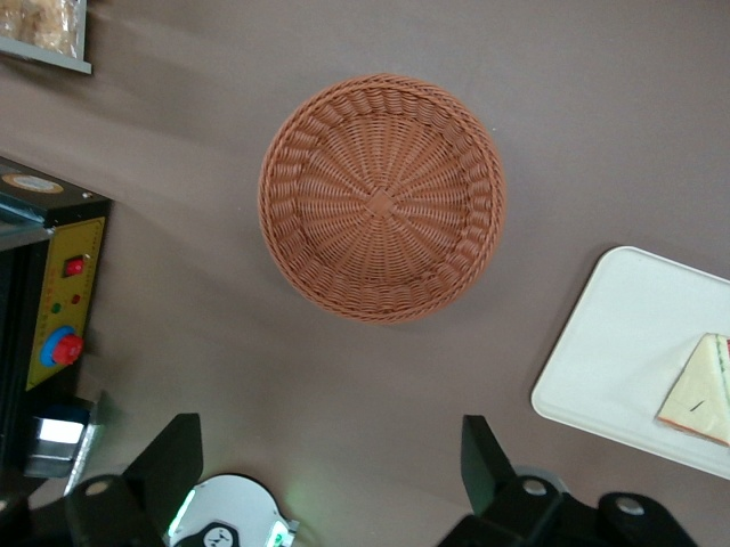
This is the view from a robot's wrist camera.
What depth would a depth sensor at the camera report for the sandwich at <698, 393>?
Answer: 23.6 inches
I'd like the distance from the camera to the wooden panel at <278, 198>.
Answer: not in the image
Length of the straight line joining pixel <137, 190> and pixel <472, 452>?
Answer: 23.9 inches
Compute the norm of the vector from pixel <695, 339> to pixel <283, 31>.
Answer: 26.2 inches
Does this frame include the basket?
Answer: yes
